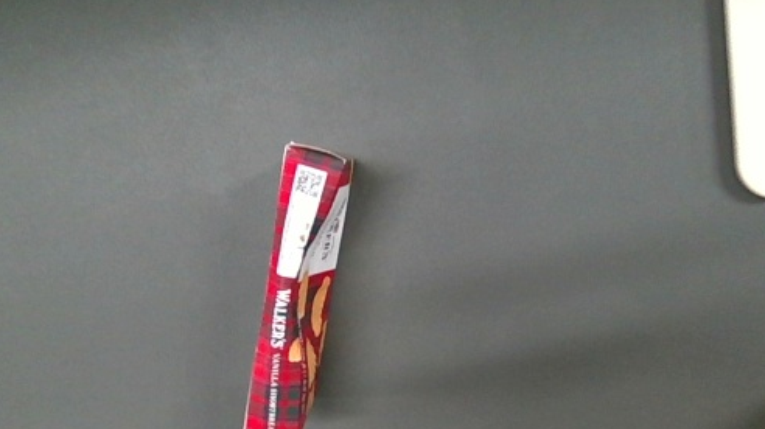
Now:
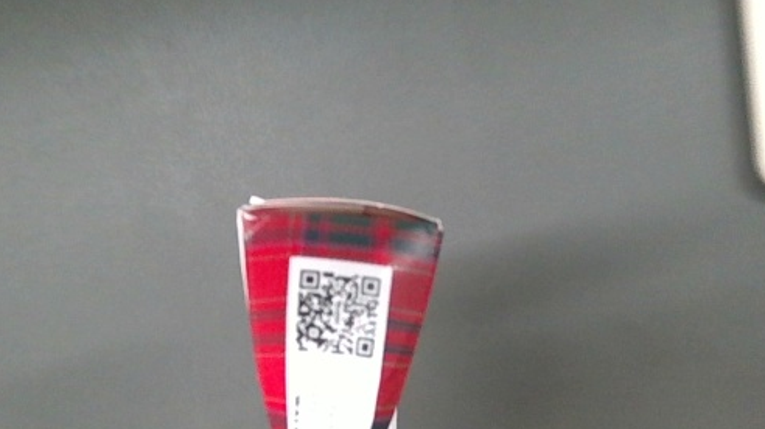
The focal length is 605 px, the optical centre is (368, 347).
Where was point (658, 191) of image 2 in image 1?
[643, 188]
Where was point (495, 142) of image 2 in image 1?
[494, 138]
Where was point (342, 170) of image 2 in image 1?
[357, 158]
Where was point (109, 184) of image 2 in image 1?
[153, 164]
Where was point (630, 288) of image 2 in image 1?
[614, 275]
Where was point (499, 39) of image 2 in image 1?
[502, 45]
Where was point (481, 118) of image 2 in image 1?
[483, 116]
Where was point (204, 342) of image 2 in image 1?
[229, 307]
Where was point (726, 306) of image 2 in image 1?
[703, 296]
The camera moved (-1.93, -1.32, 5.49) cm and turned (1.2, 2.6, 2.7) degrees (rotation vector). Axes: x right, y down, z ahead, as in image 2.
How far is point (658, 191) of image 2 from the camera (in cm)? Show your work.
Same point in image 1: (643, 188)
Lens distortion: small
Corrected for the turn = (643, 188) rotated by (-1.2, -2.6, -2.7) degrees = (602, 193)
Parallax in x = 602 - 658 = -56 px
Pixels from centre = 602 - 368 = 234 px
Depth = (focal length · move right - pixels from centre · move ahead) / parallax = (605 · (-1.93) - 234 · 5.49) / (-56) = (-1167.65 - 1284.66) / (-56) = -2452.31 / (-56) = 43.8 cm
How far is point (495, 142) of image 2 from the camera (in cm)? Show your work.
Same point in image 1: (494, 138)
Lens distortion: small
Corrected for the turn = (494, 138) rotated by (-1.2, -2.6, -2.7) degrees = (455, 149)
Parallax in x = 455 - 495 = -40 px
Pixels from centre = 455 - 368 = 87 px
Depth = (focal length · move right - pixels from centre · move ahead) / parallax = (605 · (-1.93) - 87 · 5.49) / (-40) = (-1167.65 - 477.63) / (-40) = -1645.28 / (-40) = 41.1 cm
